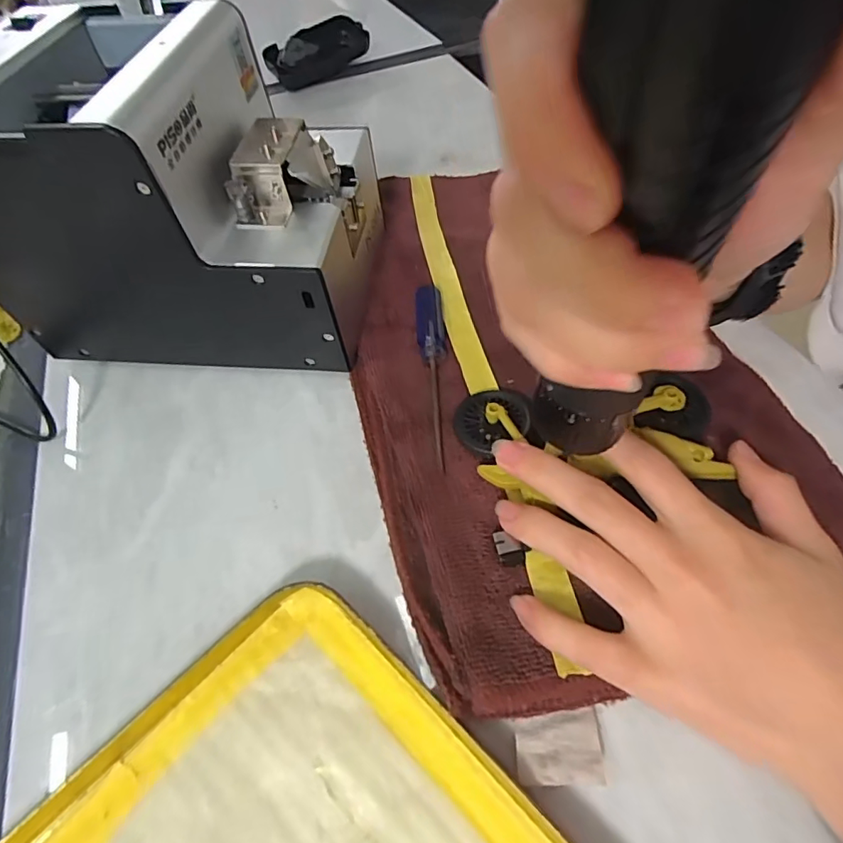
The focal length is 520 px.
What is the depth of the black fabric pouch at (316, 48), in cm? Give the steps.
Edges: (271, 72), (369, 33)
True span parallel to the image plane ≈ 11.1 cm
Span in pixels = √((369 − 271)² + (72 − 33)²) = 105 px
Depth = focal length × true span / span in pixels = 520 × 11.1 / 105 = 55.0 cm
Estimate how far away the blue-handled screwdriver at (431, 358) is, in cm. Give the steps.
Edges: (418, 288), (444, 471)
True span parallel to the image plane ≈ 9.8 cm
Span in pixels = √((444 − 418)² + (471 − 288)²) = 185 px
Depth = focal length × true span / span in pixels = 520 × 9.8 / 185 = 27.5 cm
